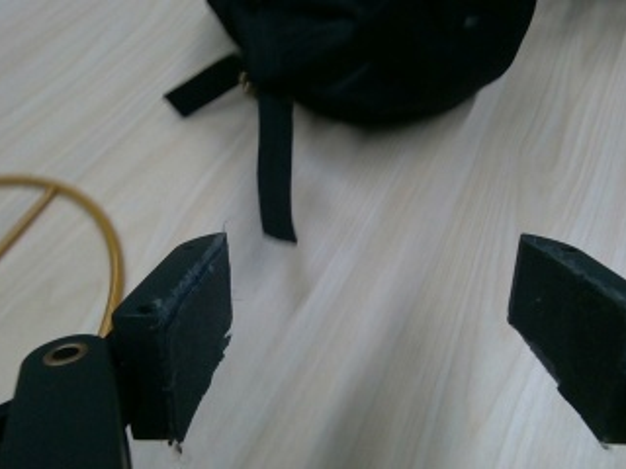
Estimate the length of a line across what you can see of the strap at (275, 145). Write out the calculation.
Actual span ≈ 6.4 cm
Edges: (274, 96), (278, 236)
Span in the image = √((278 - 274)² + (236 - 96)²) = 140 px
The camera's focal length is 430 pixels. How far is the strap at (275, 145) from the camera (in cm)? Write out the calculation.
Depth = focal length × actual span / span in the image = 430 × 6.4 / 140 = 19.7 cm
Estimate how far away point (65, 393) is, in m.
0.06
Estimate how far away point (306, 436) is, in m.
0.16
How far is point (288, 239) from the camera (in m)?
0.19
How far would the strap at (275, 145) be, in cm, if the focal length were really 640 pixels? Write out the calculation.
Depth = focal length × actual span / span in the image = 640 × 6.4 / 140 = 29.3 cm
